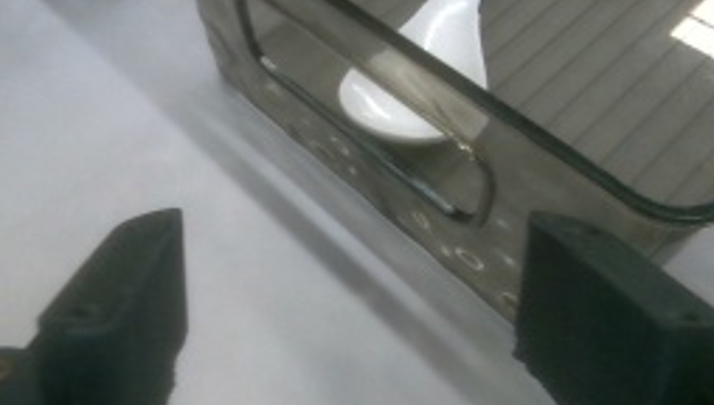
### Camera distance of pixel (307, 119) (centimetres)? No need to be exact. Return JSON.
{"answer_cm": 18}

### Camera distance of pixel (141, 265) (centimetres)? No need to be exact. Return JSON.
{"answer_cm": 8}

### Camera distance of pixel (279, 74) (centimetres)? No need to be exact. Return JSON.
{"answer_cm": 18}

